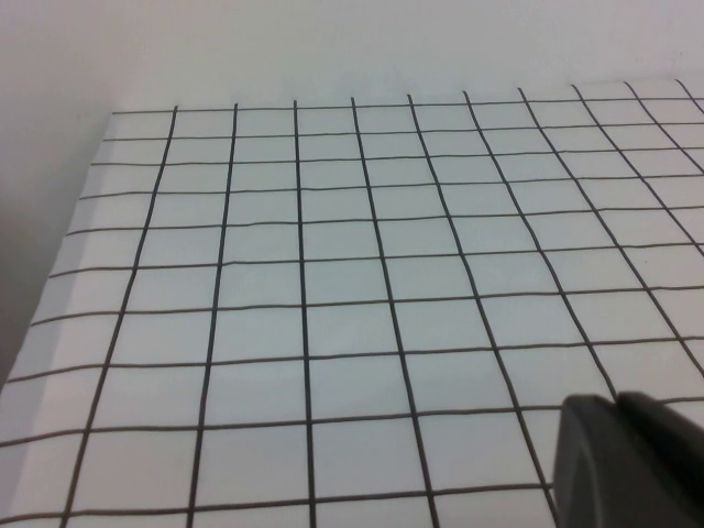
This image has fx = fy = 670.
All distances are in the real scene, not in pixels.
How far is it from the point at [168, 84] over to the point at [603, 377]? Answer in a sentence.
The distance separating the point at [168, 84] and the point at [603, 377] is roughly 422 mm.
Tell me the distance from the camera to the point at [603, 377]. Answer in a sentence.
The camera's distance to the point at [603, 377] comes out to 358 mm.
Compare the point at [103, 164] with the point at [138, 250]: which one is closer to the camera? Answer in a sentence.
From the camera's viewpoint, the closer of the point at [103, 164] and the point at [138, 250] is the point at [138, 250].
Depth to the point at [168, 84], please. Answer in a sentence.
In this image, the depth of the point at [168, 84] is roughly 574 mm.
How far away from the viewer does the point at [476, 201] sit? Answer in a sentence.
In camera coordinates, the point at [476, 201] has a depth of 488 mm.
